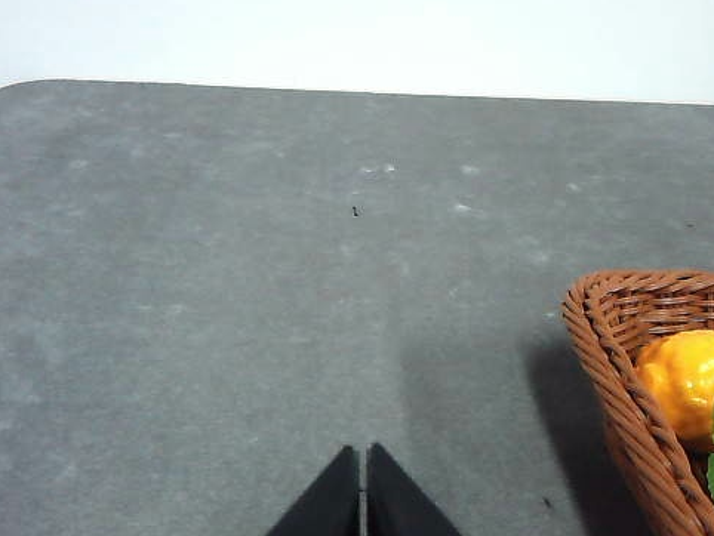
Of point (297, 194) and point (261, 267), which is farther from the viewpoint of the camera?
point (297, 194)

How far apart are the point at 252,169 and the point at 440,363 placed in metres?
0.270

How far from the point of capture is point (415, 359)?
0.339 meters

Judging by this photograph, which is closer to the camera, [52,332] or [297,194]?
[52,332]

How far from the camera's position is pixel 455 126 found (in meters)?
0.651

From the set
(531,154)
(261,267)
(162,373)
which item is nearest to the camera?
(162,373)

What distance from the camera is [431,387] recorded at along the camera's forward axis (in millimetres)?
321

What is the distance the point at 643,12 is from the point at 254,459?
0.633m

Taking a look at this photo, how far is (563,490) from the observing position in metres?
0.269

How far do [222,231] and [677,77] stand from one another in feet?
1.798

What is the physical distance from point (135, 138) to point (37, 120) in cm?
10.3

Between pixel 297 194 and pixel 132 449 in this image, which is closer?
pixel 132 449

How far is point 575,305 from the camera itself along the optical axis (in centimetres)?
26.8

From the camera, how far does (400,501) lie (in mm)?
101

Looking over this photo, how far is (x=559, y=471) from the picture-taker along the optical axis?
0.911 ft

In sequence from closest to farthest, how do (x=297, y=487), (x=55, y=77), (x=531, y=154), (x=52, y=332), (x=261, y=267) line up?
(x=297, y=487) < (x=52, y=332) < (x=261, y=267) < (x=531, y=154) < (x=55, y=77)

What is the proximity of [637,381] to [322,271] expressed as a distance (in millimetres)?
220

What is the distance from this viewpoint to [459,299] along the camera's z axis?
1.274 feet

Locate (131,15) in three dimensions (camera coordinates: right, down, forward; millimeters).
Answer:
(-222, -249, 685)

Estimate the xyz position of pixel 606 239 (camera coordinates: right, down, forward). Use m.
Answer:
(0.172, -0.020, 0.462)

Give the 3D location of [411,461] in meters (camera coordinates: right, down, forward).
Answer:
(0.023, 0.081, 0.279)

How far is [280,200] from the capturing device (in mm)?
492

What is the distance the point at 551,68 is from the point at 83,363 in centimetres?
58.0
